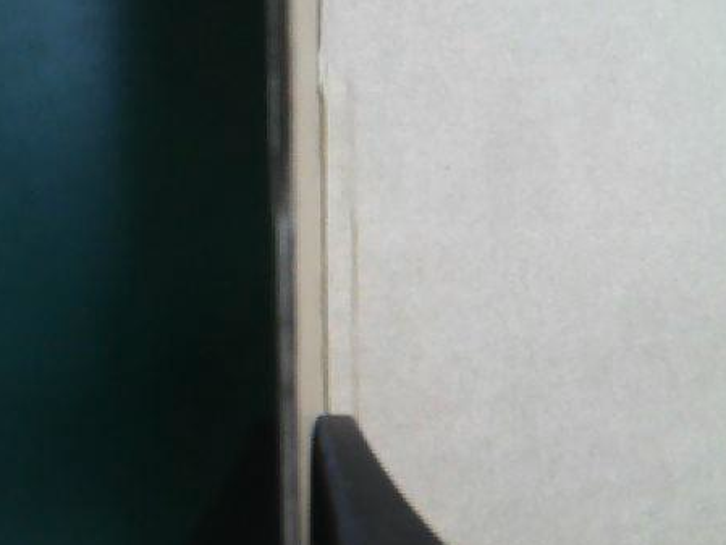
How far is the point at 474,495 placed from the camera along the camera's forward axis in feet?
0.597

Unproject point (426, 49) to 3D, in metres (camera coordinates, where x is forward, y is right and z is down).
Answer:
(0.162, 0.012, -0.045)

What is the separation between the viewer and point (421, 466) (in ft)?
0.571

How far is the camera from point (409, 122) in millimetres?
163

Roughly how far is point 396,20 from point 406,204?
3.6 centimetres

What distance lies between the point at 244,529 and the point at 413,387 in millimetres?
89

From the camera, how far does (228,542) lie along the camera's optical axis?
0.270 ft

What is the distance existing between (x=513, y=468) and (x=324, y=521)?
95 millimetres

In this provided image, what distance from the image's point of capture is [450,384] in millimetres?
174

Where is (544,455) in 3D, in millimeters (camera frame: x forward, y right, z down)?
(185, 40, 41)

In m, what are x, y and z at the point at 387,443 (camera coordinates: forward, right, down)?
(0.170, 0.005, 0.036)

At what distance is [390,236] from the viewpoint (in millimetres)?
165

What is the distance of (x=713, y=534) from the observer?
207mm

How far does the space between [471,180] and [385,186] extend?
0.063 ft

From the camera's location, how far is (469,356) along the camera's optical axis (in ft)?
0.574

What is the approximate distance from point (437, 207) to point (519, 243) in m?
0.021

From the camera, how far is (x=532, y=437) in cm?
18.3

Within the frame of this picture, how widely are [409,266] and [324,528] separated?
79mm
